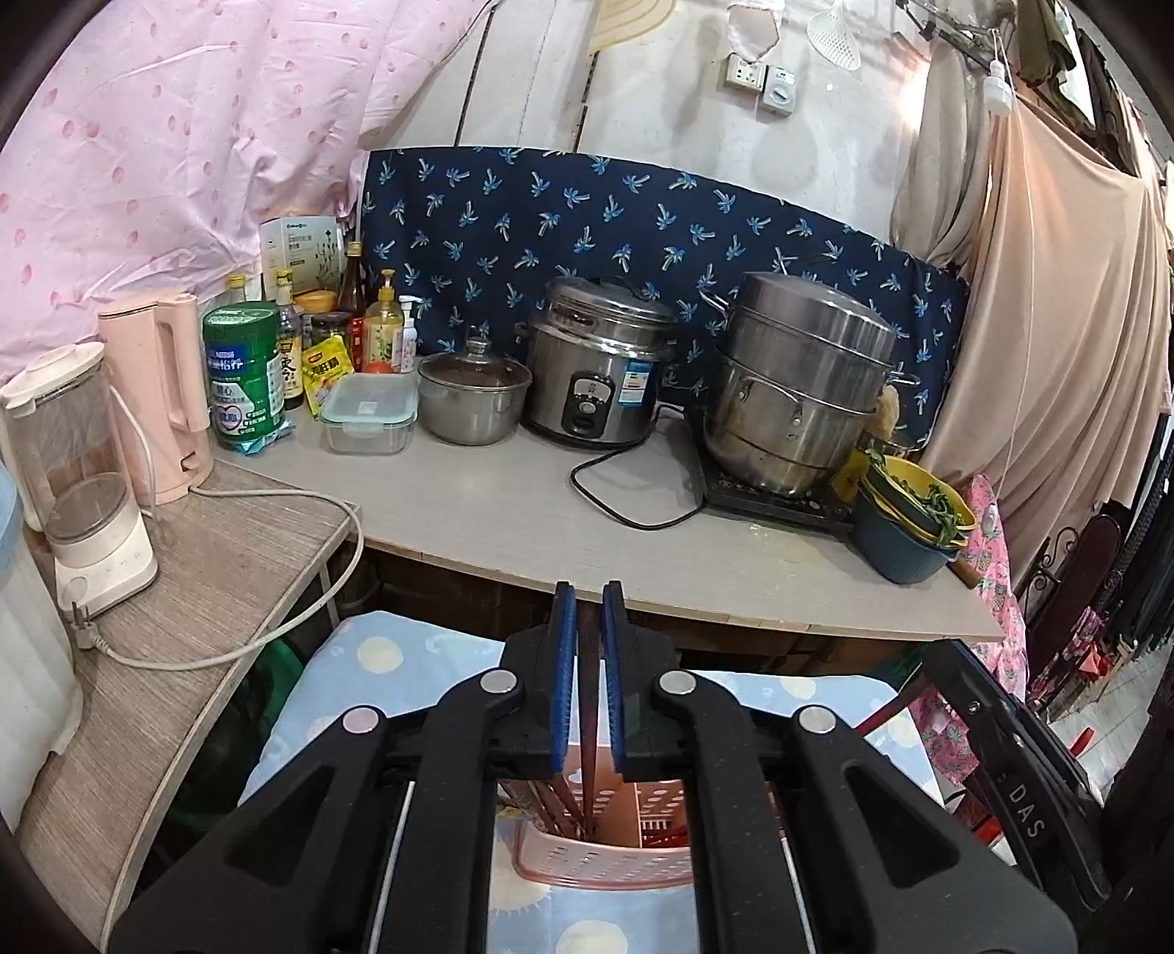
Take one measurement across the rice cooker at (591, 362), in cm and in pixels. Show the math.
Actual size ≈ 22.3 cm
Opposite edges: (530, 342), (658, 385)
Apparent size = √((658 − 530)² + (385 − 342)²) = 135 px
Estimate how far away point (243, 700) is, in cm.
41.4
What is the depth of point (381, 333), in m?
0.762
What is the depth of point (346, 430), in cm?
56.5
